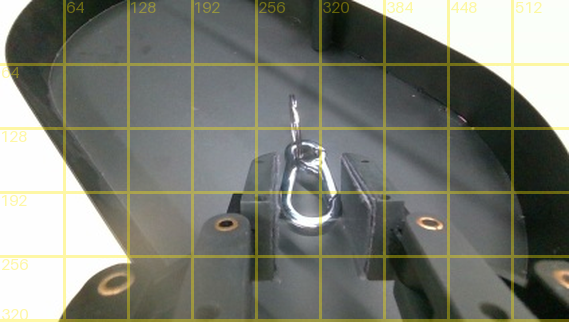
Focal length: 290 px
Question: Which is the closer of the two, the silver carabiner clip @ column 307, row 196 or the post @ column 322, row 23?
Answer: silver carabiner clip

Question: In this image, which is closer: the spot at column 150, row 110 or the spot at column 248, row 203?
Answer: spot at column 248, row 203

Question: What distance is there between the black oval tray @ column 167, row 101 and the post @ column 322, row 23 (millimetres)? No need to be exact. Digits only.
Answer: 99

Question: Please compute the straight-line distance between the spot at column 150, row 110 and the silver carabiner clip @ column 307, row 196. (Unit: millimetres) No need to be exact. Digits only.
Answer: 105

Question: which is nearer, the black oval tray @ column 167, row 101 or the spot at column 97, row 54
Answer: black oval tray @ column 167, row 101

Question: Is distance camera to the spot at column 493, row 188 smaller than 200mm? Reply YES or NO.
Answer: YES

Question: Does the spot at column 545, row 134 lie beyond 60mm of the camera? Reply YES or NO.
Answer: YES

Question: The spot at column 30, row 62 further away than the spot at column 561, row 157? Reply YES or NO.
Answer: YES

